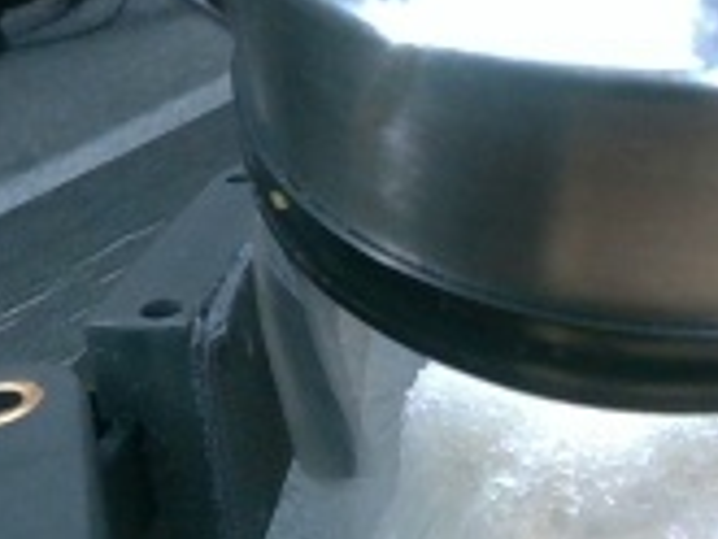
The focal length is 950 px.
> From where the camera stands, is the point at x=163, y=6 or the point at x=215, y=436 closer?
the point at x=215, y=436
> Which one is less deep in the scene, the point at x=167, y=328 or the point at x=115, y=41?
the point at x=167, y=328
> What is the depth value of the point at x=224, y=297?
82 mm
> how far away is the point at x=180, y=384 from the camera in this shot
79 mm
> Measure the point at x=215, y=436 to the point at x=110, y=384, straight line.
9 mm
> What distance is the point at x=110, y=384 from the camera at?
80 mm
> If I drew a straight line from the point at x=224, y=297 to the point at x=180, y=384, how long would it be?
8 mm
